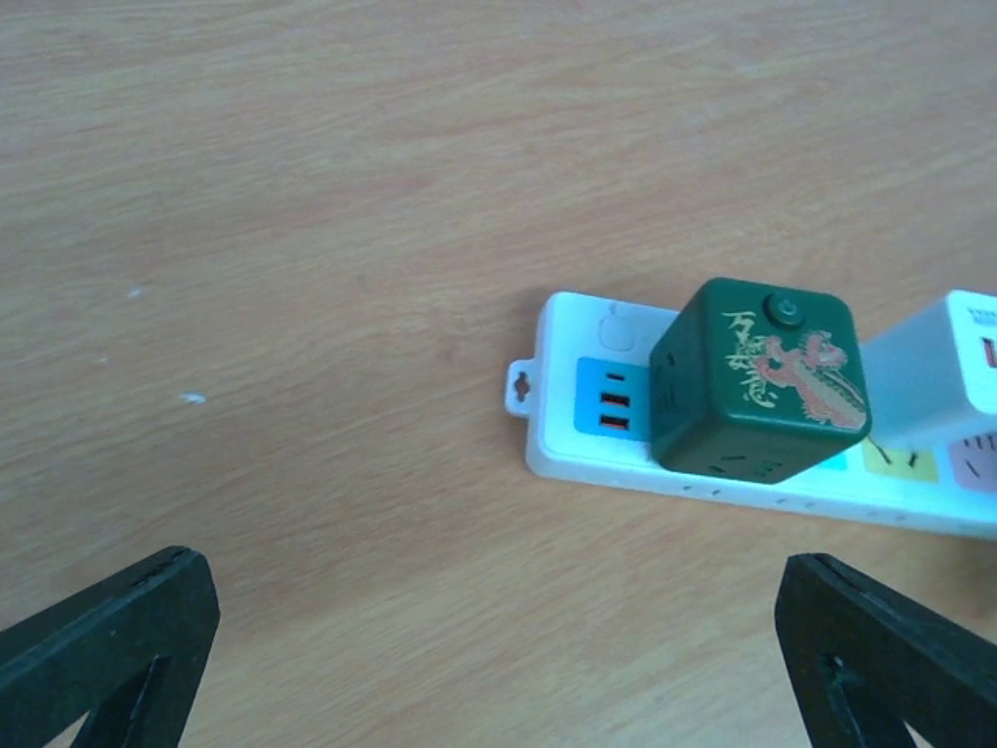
[request] If the image were rotated 180 degrees in its own plane, which side of the white adapter would the green cube at (x=756, y=374) be on, right or left?
A: left
B: right
[reply] B
[request] To make space for a caption beside the green cube at (x=756, y=374), away from the white adapter, should the image be padded on the left or right edge?
A: left
B: right
[reply] A
